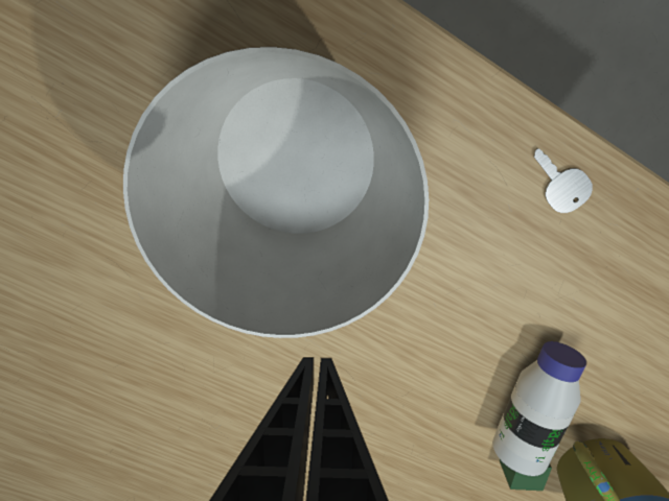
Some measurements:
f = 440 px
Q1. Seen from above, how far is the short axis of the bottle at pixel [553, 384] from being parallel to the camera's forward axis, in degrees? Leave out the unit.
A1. 81

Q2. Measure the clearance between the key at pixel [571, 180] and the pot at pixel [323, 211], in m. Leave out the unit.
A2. 0.097

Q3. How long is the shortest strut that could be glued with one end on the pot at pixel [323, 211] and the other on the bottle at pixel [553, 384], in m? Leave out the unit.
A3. 0.163

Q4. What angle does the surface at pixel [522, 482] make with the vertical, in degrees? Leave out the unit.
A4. 90

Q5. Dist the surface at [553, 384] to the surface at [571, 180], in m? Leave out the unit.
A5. 0.145

